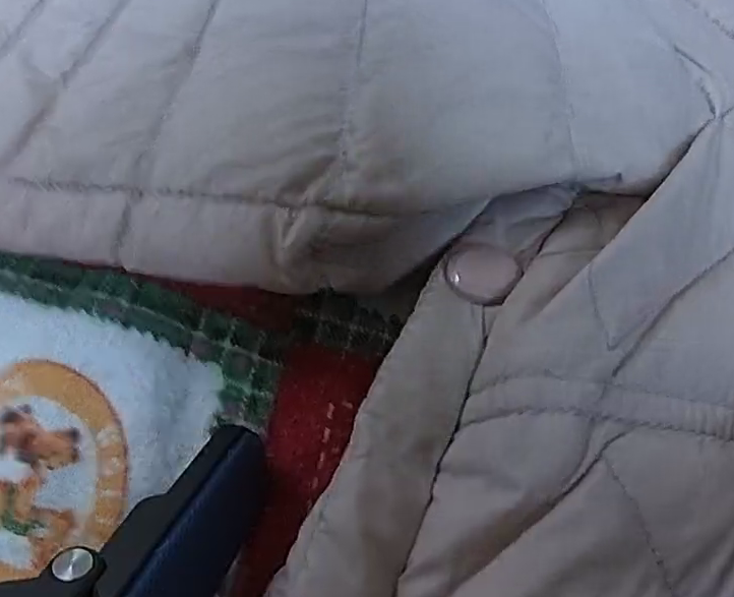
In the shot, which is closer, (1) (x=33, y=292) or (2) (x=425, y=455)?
(2) (x=425, y=455)

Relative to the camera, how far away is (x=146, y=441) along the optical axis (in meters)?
0.122

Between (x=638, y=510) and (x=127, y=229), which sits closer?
(x=638, y=510)

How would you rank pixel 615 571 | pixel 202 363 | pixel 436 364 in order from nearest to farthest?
pixel 615 571 → pixel 436 364 → pixel 202 363

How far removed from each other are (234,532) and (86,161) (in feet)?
0.301

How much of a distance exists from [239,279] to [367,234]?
2.8cm

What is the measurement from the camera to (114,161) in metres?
0.138

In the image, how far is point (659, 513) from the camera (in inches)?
3.61

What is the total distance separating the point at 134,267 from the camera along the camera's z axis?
12.9 cm

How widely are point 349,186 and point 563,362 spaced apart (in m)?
0.053

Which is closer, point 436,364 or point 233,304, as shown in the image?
point 436,364

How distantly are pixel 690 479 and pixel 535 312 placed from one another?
41 mm

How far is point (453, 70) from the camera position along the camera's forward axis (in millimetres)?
134

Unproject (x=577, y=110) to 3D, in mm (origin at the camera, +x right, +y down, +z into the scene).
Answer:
(47, -43, 131)

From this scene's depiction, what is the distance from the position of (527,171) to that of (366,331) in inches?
1.95

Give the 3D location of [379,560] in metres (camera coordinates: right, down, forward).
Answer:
(0.000, 0.043, 0.097)

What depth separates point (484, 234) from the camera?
0.127 m

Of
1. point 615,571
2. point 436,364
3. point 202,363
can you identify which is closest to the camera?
point 615,571

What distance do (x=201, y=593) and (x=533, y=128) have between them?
0.365 ft

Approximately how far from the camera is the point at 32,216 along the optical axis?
0.136 metres

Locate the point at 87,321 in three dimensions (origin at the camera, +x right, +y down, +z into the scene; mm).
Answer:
(-66, 6, 136)

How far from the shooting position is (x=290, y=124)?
0.435ft

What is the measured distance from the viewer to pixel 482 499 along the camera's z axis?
9.8cm
